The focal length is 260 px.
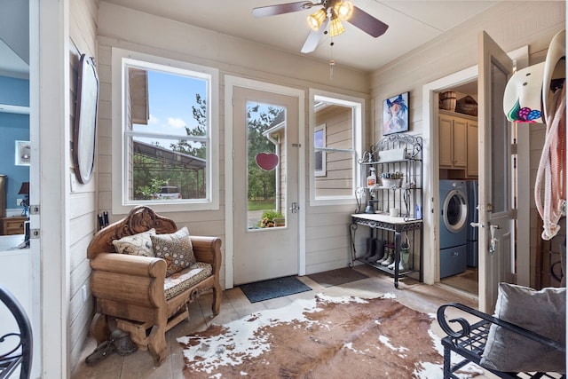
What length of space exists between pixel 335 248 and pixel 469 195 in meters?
2.05

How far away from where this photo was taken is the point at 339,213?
11.9 ft

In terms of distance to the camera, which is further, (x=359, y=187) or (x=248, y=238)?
(x=359, y=187)

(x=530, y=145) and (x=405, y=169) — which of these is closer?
(x=530, y=145)

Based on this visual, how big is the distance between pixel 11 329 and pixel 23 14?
1942mm

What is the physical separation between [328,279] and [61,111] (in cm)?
300

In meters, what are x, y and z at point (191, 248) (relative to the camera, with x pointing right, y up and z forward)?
(-0.84, -0.53, 2.32)

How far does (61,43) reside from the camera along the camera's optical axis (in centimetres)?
146

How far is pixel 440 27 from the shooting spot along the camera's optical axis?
2783mm

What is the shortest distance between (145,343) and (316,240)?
2.23 metres

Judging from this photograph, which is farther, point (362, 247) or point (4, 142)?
point (362, 247)

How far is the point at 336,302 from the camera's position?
2.60 m

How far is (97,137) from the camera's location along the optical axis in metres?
2.31

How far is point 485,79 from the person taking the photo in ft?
5.85

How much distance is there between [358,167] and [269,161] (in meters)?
1.44

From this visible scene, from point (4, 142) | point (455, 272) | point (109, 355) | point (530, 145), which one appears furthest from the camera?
point (455, 272)

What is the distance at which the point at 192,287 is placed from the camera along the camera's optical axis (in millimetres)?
2047

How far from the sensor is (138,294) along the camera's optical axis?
5.55 ft

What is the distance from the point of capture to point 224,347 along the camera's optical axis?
1.86m

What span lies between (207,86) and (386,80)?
8.04ft

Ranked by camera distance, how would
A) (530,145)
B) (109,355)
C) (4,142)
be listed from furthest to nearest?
1. (4,142)
2. (530,145)
3. (109,355)

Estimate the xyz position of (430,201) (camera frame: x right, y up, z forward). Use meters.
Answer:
(1.74, -0.15, 3.06)

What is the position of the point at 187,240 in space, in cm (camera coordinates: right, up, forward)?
(-87, -46, 232)
